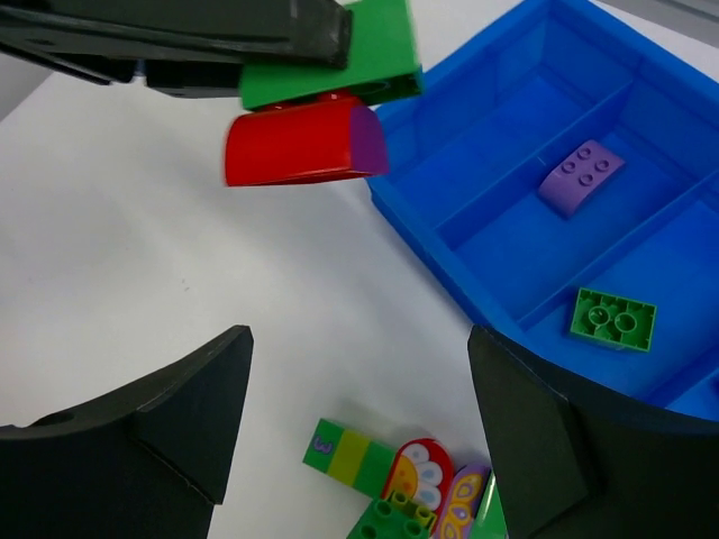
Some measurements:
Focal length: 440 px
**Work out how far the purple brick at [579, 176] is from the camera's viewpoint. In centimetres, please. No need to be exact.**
Roughly 32 cm.

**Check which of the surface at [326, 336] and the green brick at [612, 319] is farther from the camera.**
The surface at [326, 336].

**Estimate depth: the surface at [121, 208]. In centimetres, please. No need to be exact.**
Roughly 45 cm.

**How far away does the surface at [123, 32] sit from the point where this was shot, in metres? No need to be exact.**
Roughly 0.10 m.

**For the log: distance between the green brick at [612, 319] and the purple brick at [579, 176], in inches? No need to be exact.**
Roughly 4 in.

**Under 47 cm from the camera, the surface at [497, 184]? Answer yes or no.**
Yes.

